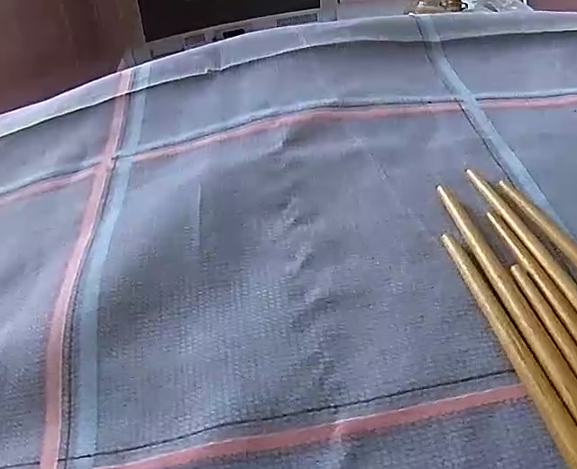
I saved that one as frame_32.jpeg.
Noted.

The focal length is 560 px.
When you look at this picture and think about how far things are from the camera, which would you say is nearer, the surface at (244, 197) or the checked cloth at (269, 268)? The checked cloth at (269, 268)
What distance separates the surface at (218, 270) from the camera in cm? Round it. Approx. 18 centimetres
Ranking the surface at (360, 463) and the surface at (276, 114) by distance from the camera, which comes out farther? The surface at (276, 114)
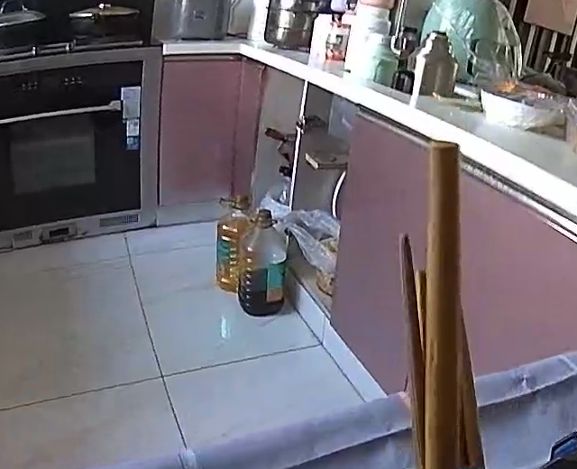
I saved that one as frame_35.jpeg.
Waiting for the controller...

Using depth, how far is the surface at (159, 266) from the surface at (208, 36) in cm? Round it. Approx. 100 centimetres
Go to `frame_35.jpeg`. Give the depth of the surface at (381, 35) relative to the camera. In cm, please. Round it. Approx. 157 centimetres
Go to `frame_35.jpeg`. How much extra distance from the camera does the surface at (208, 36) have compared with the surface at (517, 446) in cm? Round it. Approx. 198 centimetres
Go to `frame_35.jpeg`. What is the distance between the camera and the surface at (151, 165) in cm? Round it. Approx. 235 centimetres
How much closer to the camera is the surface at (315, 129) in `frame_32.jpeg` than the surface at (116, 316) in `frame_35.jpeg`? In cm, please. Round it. 159 centimetres
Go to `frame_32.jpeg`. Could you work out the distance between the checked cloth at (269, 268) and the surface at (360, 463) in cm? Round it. Approx. 7 centimetres
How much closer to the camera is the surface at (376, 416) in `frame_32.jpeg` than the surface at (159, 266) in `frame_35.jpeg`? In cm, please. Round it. 203 centimetres
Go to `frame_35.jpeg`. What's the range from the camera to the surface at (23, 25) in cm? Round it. Approx. 205 centimetres
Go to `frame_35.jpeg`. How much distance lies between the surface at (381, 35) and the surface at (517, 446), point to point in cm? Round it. Approx. 143 centimetres
